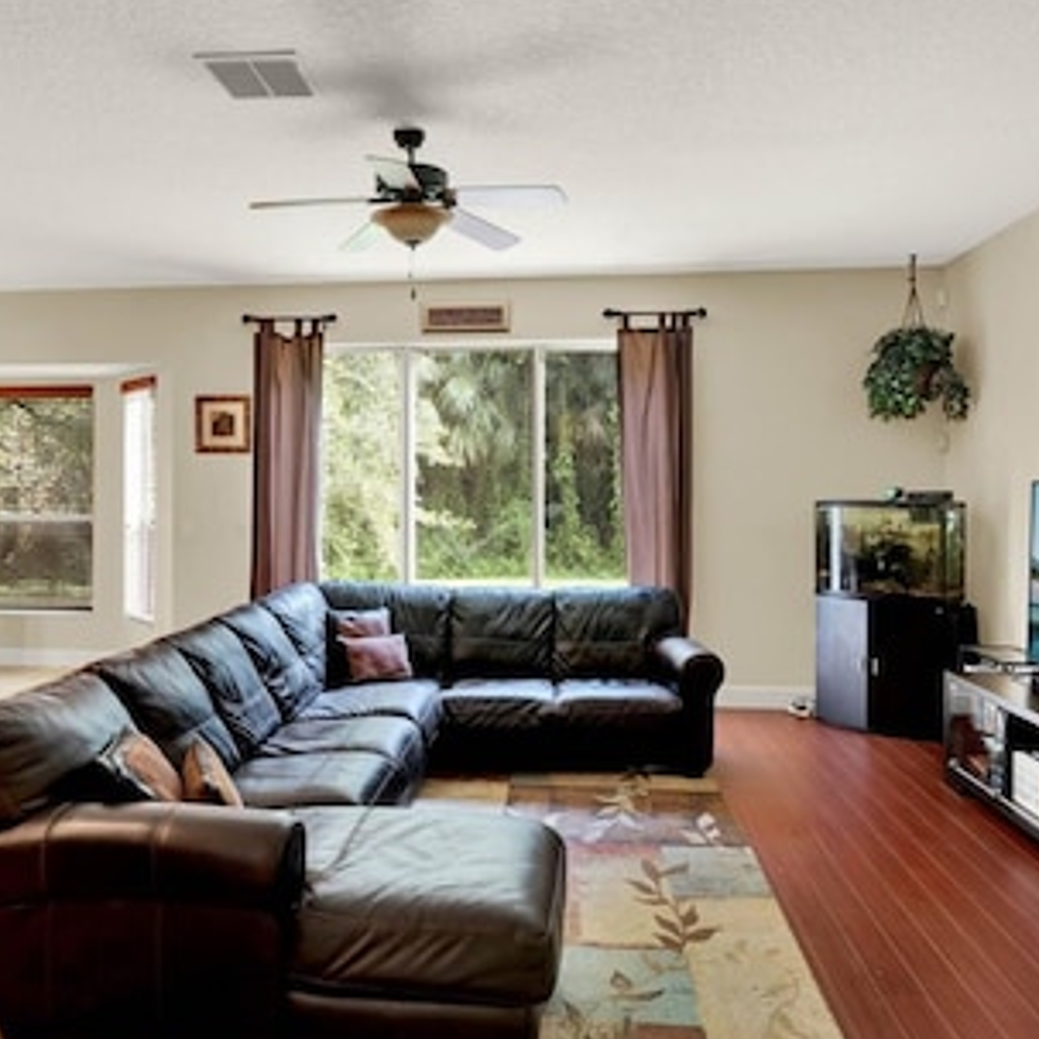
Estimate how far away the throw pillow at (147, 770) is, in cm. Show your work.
Endpoints: (122, 736), (183, 800)
Actual size ≈ 23.6 cm
Size in pixels = √((183 - 122)² + (800 - 736)²) = 88 px
Focal length ≈ 1010 px
Distance = focal length · actual size / size in pixels = 1010 · 23.6 / 88 = 270.9 cm
